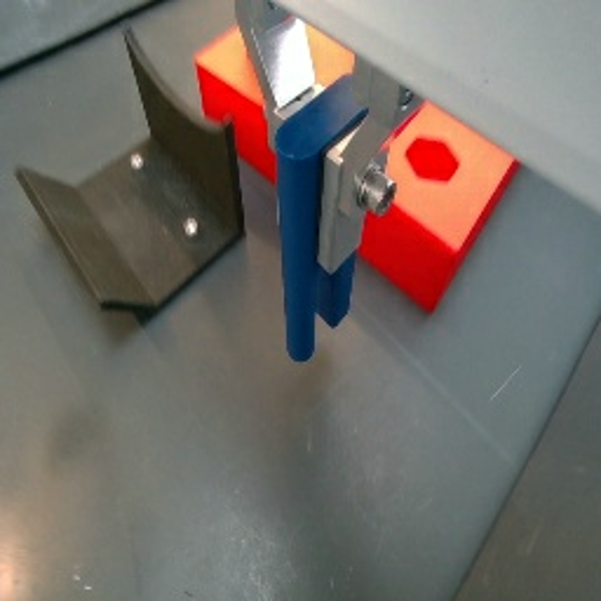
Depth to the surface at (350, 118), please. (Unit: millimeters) 118 millimeters
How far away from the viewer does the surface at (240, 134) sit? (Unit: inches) 11.7 inches
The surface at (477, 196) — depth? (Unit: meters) 0.226 meters
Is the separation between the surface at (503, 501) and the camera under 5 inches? no
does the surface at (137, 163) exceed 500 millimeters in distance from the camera no
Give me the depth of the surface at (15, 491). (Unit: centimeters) 19.7 centimeters
